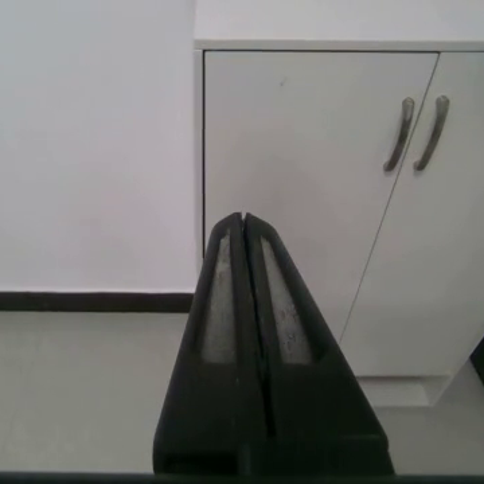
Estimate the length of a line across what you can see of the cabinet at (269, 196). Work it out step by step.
Physical span: about 25.5 cm
Opposite edges: (205, 196), (389, 196)
Span in the image = 389 - 205 = 184 px
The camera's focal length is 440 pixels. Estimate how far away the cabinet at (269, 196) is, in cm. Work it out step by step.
Depth = focal length * physical span / span in the image = 440 * 25.5 / 184 = 61.0 cm
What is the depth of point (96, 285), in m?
1.152
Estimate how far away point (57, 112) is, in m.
0.830
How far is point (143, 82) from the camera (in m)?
0.793
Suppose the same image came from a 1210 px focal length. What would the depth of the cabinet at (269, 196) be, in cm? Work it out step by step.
Depth = focal length * physical span / span in the image = 1210 * 25.5 / 184 = 167.7 cm
